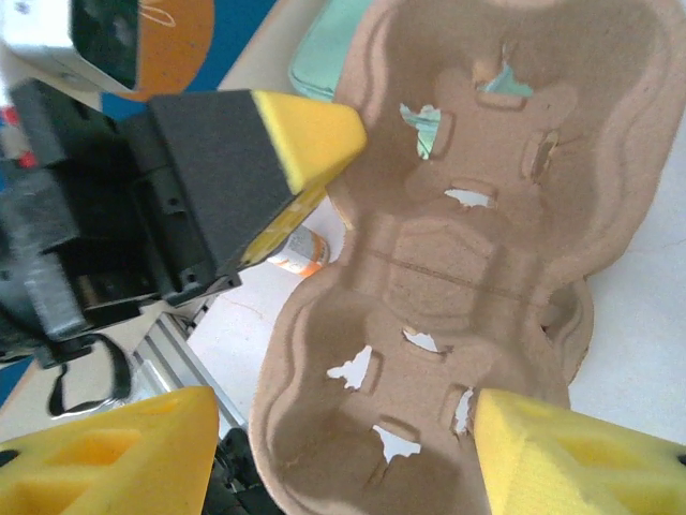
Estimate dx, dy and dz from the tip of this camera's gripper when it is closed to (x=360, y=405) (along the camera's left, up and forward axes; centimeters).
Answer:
(-0.7, -3.1, 8.9)

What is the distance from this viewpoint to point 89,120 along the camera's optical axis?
0.125 metres

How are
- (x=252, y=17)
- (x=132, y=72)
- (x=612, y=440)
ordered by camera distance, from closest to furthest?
1. (x=612, y=440)
2. (x=132, y=72)
3. (x=252, y=17)

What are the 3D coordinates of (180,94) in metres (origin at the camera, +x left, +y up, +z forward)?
(0.050, 0.050, 0.130)

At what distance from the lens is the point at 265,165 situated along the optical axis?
0.130 metres

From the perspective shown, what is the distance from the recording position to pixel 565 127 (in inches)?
5.69

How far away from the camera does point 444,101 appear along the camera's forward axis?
0.527ft

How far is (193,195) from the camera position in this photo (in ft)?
0.427

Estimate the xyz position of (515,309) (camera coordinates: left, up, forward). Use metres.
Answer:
(-0.055, -0.016, 0.133)

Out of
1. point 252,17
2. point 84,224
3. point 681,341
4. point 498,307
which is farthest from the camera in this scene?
point 252,17

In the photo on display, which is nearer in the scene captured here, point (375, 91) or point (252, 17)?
point (375, 91)

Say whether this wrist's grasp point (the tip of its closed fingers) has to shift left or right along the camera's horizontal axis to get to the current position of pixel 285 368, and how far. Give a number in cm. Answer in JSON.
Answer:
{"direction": "left", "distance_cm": 2.2}

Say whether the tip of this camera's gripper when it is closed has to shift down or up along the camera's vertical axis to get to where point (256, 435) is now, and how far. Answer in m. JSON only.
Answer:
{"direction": "down", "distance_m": 0.035}

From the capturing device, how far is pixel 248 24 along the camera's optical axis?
479mm

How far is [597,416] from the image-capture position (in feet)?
1.102

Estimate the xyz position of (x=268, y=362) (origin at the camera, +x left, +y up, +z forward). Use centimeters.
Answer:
(2.8, -4.0, 16.3)

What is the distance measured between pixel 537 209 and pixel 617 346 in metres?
0.263

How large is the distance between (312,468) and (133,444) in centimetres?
11.7

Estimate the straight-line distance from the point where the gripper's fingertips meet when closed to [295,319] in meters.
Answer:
0.067

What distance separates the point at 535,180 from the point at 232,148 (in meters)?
0.108

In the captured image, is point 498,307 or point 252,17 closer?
point 498,307

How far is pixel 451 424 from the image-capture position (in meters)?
0.162

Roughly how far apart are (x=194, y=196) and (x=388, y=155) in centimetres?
7.4

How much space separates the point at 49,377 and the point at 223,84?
42.7 cm

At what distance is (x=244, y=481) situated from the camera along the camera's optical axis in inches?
17.95

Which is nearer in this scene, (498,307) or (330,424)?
(498,307)

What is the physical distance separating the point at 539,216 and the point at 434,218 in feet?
0.131
